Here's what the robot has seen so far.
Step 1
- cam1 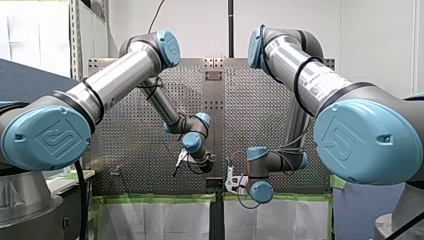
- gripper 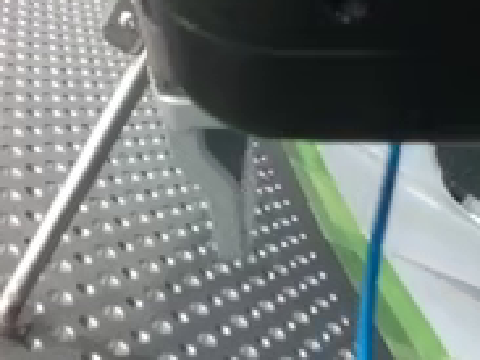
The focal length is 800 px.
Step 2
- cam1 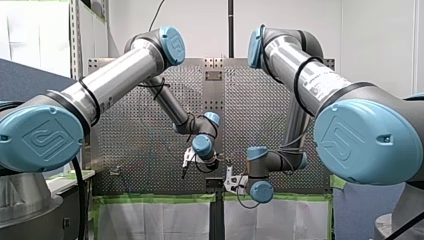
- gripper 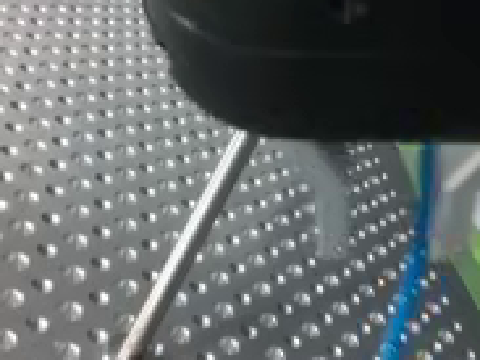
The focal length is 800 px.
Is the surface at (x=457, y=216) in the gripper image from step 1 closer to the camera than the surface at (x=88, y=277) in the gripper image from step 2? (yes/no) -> no
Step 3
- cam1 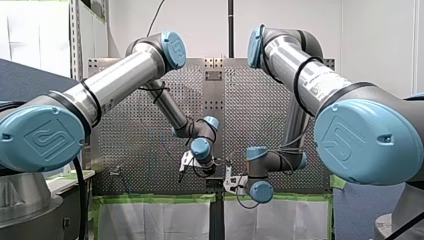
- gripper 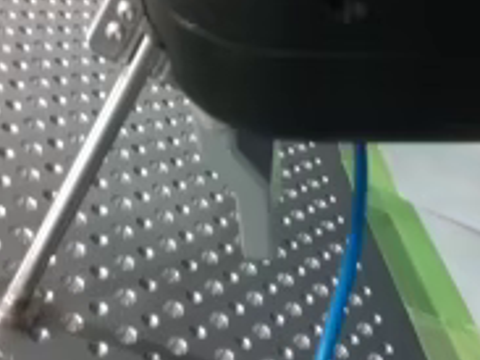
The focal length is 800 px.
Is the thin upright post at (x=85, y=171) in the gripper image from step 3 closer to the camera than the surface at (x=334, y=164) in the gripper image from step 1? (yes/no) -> yes
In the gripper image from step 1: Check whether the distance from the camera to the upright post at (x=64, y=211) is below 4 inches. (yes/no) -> no
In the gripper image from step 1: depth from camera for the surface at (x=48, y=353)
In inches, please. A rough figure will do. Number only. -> 11
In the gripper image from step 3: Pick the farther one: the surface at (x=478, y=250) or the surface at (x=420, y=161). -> surface at (x=420, y=161)
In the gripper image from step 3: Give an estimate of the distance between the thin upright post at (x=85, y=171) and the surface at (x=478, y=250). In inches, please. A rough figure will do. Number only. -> 13
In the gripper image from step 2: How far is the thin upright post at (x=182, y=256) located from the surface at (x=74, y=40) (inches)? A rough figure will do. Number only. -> 10
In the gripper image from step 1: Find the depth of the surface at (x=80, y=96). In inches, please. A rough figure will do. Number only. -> 19
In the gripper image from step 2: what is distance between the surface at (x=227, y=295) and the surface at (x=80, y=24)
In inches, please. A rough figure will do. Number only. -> 9
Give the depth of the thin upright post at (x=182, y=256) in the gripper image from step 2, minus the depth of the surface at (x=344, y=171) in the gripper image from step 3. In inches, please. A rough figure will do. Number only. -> -10
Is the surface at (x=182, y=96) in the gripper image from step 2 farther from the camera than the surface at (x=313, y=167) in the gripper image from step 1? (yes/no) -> no
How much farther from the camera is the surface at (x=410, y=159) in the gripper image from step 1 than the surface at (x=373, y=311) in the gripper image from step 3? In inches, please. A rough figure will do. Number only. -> 19
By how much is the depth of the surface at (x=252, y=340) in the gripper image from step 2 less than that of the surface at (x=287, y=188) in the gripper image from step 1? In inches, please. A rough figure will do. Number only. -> 8
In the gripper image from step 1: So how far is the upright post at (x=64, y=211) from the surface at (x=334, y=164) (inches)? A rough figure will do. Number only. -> 16
